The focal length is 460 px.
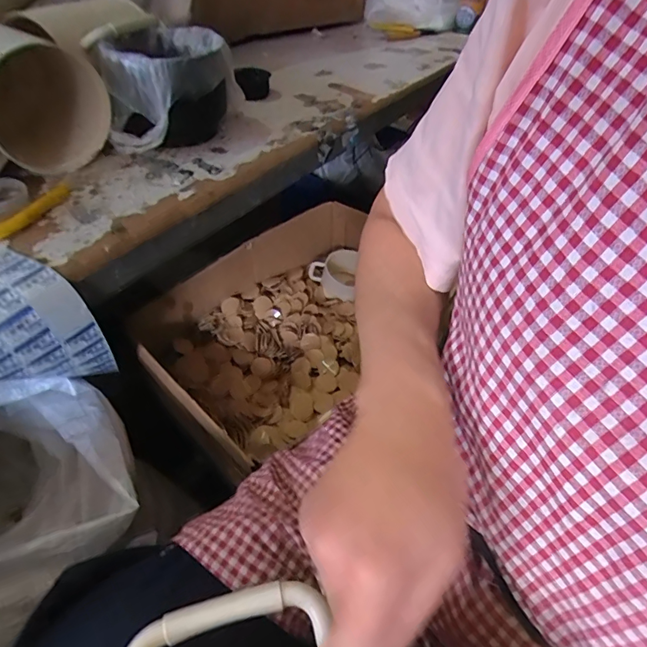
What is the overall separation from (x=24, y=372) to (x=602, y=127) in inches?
18.25

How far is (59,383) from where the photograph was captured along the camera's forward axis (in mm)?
522

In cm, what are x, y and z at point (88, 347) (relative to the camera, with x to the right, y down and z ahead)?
(-23.3, 2.4, 45.5)

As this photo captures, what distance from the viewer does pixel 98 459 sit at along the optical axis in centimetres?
48.8

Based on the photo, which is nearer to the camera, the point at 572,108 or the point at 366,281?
the point at 572,108

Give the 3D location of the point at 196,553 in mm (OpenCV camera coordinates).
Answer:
(-92, 165, 330)

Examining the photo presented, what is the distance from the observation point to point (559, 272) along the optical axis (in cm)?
19.6

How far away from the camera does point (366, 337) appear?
1.068 feet

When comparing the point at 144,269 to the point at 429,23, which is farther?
the point at 429,23

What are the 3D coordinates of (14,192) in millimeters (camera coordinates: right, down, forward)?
(-341, -145, 507)

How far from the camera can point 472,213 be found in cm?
26.0

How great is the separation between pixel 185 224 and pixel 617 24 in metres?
0.42

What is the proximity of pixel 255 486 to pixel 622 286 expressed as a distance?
0.32 metres

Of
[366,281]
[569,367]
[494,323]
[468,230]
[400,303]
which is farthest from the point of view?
[366,281]

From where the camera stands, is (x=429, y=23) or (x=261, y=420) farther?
(x=429, y=23)

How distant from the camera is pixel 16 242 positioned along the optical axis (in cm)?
44.0

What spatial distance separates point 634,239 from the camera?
17.6cm

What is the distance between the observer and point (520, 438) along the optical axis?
0.741ft

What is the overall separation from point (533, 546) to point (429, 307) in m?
0.16

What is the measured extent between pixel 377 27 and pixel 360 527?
126.4cm

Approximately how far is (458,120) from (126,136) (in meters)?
0.46

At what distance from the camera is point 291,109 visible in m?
0.79

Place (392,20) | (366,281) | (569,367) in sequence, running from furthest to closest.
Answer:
(392,20) > (366,281) > (569,367)
